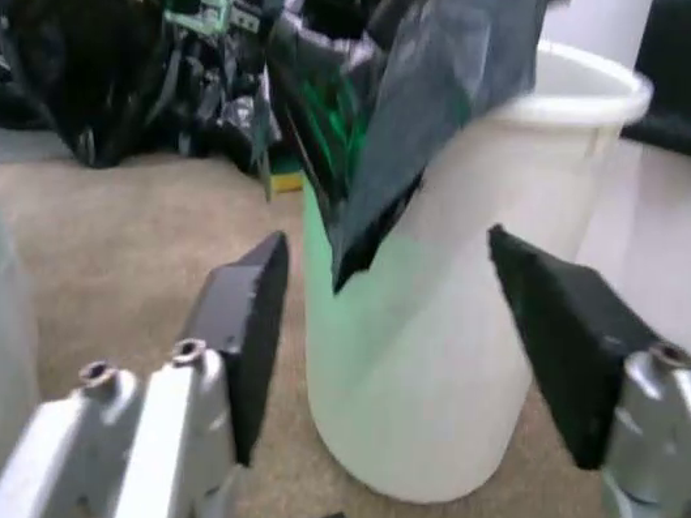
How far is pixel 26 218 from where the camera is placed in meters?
0.658

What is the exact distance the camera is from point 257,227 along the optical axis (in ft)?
2.251

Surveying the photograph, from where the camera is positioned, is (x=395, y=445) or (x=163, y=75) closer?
(x=395, y=445)

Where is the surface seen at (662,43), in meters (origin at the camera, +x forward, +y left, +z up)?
(0.417, -0.318, 0.162)

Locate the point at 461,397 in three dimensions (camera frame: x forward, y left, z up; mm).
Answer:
(306, -84, -75)

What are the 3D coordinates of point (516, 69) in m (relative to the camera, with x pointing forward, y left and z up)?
(0.200, -0.082, 0.068)

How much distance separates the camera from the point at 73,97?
0.784 metres

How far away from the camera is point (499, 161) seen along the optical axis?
22.7cm

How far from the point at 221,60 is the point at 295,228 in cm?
40.1

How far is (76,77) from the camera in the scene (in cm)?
78.6

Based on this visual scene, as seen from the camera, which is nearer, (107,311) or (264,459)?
(264,459)

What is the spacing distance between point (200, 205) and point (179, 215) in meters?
0.041

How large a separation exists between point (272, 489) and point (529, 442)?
249mm

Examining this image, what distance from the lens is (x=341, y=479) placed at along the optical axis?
37.7 cm

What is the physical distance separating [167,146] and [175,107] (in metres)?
0.062

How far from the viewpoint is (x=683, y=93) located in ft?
1.336

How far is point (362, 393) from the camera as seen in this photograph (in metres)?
0.335

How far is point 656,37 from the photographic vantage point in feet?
1.379

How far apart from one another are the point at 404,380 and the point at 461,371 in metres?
0.041

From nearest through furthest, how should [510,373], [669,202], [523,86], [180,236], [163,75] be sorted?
[523,86] < [510,373] < [669,202] < [180,236] < [163,75]

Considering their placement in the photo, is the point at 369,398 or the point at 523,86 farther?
the point at 369,398

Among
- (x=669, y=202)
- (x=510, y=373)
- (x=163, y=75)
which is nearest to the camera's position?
(x=510, y=373)

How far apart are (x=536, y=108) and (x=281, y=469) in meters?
0.303
